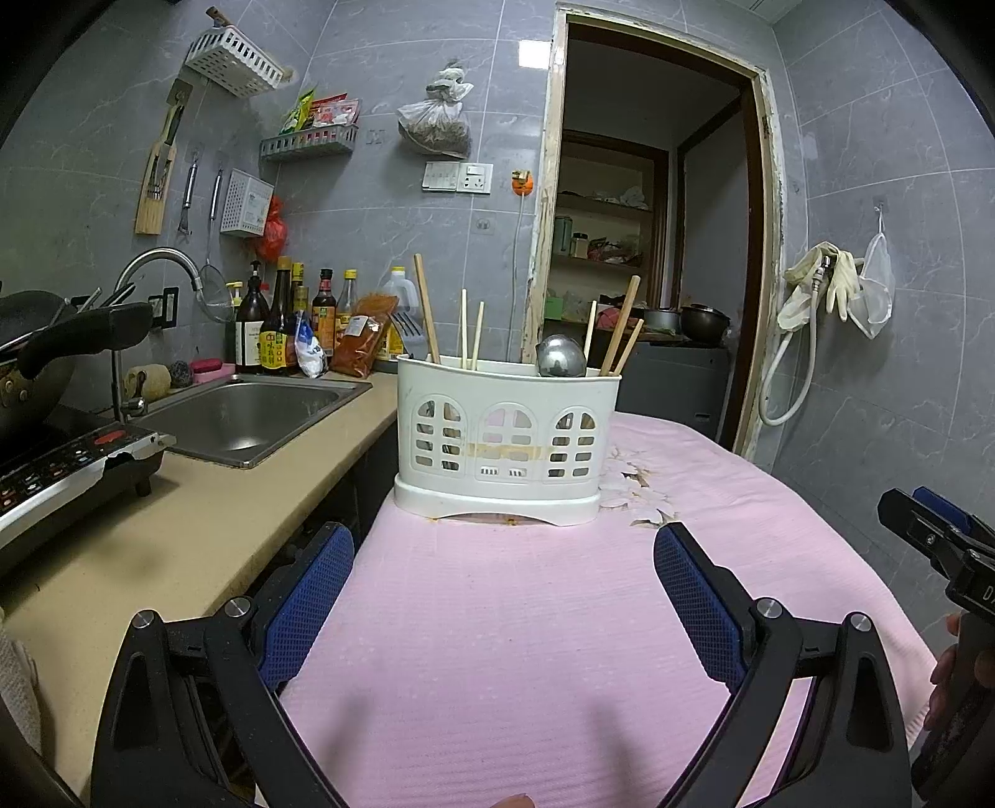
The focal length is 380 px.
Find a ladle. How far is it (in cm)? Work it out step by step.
Position in the image: (561, 358)
Edges: (536, 356), (584, 356)
Apparent size = 584 - 536 = 48 px
Actual size ≈ 3.9 cm
Depth = focal length * actual size / apparent size = 380 * 3.9 / 48 = 30.9 cm
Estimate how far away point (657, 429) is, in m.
0.629
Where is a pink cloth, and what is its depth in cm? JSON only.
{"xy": [498, 653], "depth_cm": 17.3}
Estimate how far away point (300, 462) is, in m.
0.365
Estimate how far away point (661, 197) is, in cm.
185.8
